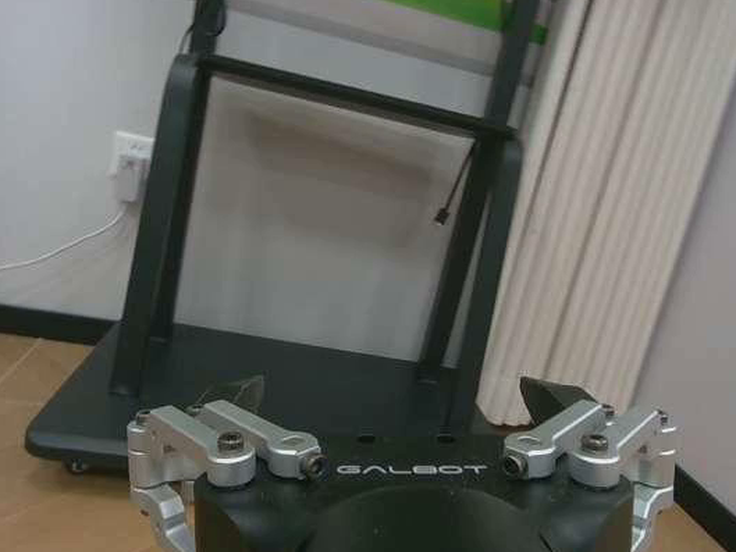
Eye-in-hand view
Q1. closest to cam between point (x=109, y=448) and point (x=614, y=319)? Answer in JSON.
A1. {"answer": "point (x=109, y=448)"}

Q2. How far does point (x=13, y=157) sit from point (x=597, y=216)? (Unit: centimeters) Roughly is fine. Answer in JSON.
A2. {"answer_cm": 107}

Q3. What's the distance to point (x=564, y=164) from the camera position? (Unit: centimeters) Roughly is fine. Answer in JSON.
A3. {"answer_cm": 98}

Q4. Does point (x=427, y=110) appear closer to the camera than point (x=13, y=157) in this picture? Answer in JSON.
A4. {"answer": true}

Q5. What's the z-distance of point (x=597, y=216) from the camera? (Unit: centimeters) Roughly is fine. Answer in JSON.
A5. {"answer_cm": 101}

Q6. Give the depth of point (x=152, y=259) relative to the camera. (Unit: centimeters) Roughly is fine. Answer in JSON.
A6. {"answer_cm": 77}

